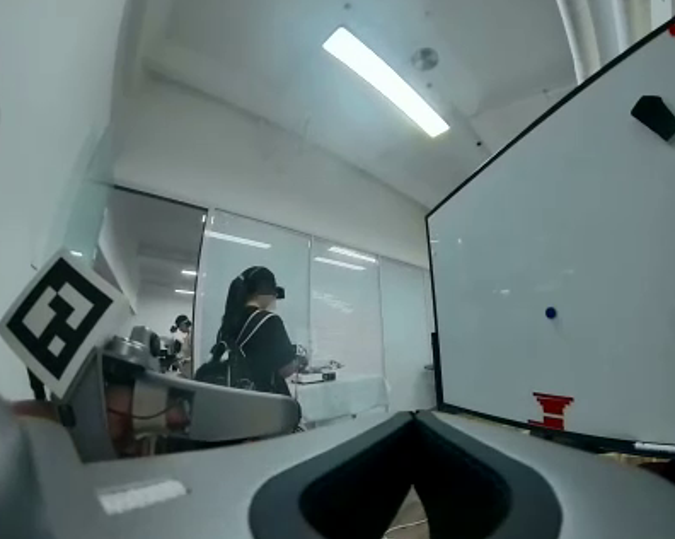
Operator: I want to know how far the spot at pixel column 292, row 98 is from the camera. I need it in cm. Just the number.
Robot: 250
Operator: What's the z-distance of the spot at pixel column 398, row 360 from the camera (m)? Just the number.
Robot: 3.37
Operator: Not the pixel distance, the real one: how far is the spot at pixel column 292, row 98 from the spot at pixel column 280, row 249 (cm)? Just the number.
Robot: 159
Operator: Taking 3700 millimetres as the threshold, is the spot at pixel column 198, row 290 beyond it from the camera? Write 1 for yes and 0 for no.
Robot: 0
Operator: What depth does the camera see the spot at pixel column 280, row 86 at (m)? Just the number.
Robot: 2.37
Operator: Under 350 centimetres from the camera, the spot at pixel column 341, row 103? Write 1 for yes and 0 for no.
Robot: 1
